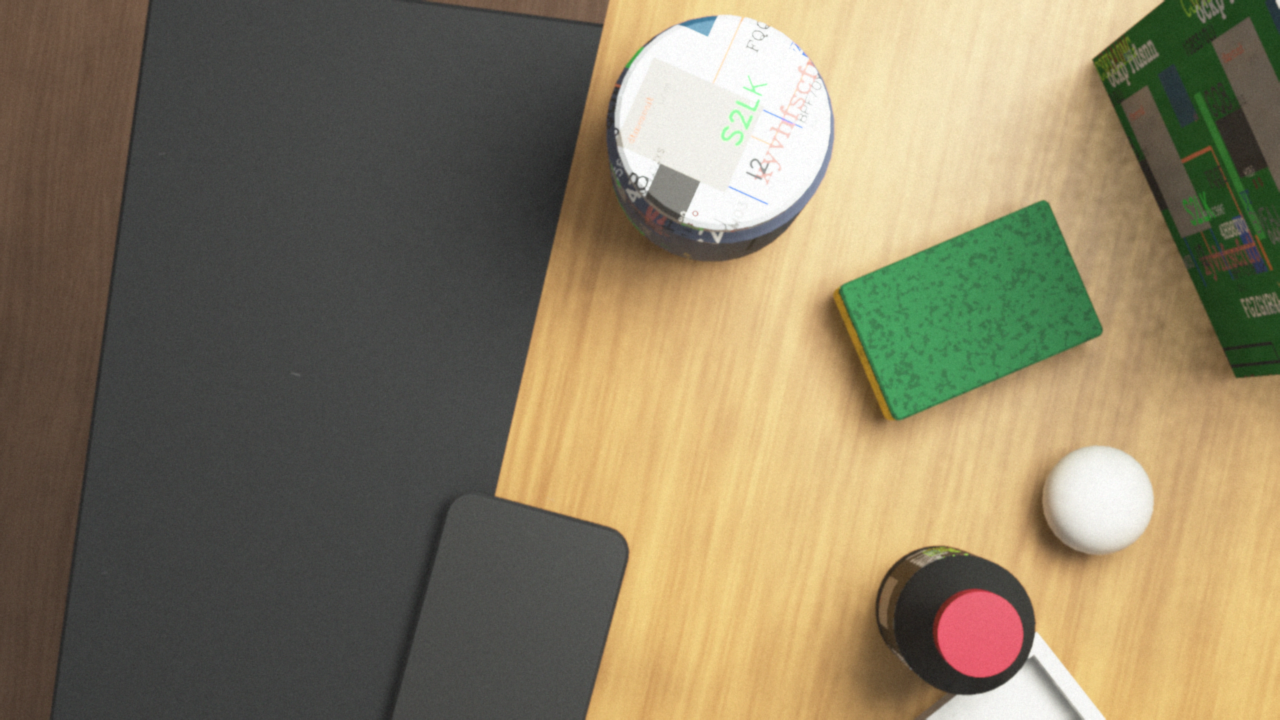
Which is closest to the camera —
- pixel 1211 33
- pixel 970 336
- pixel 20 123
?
pixel 1211 33

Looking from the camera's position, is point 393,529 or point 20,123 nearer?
point 393,529

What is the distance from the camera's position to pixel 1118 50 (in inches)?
33.95

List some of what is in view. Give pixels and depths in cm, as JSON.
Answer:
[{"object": "jar", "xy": [718, 137], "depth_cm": 78.8}, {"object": "sponge", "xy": [967, 311], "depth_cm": 87.0}]

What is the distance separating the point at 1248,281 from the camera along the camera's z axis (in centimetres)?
82.7

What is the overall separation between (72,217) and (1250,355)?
1.189 metres

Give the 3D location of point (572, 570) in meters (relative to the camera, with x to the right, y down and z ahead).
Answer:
(-0.027, 0.084, 0.892)

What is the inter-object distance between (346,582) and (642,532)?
121mm

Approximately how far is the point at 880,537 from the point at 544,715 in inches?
5.98

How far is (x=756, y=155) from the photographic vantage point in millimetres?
788

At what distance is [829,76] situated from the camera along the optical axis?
2.972ft

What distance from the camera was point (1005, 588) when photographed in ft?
2.667

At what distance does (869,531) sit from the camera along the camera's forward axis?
35.45 inches

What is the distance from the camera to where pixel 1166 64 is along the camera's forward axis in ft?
2.657

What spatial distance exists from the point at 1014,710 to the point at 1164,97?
0.820ft

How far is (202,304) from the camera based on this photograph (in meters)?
0.903

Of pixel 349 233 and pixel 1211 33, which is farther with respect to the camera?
pixel 349 233

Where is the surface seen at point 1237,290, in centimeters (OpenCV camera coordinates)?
(22.5, -2.6, 84.6)
